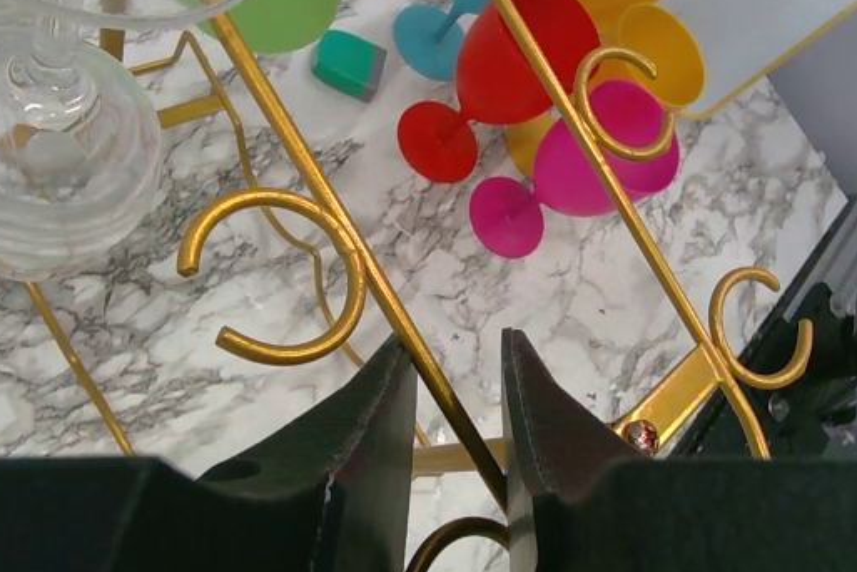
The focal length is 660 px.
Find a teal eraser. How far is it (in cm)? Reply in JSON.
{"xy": [348, 62], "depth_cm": 51.1}
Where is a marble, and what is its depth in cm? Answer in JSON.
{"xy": [754, 198], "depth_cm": 76.1}
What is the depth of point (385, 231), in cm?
51.2
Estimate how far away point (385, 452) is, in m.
0.104
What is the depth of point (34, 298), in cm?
37.0
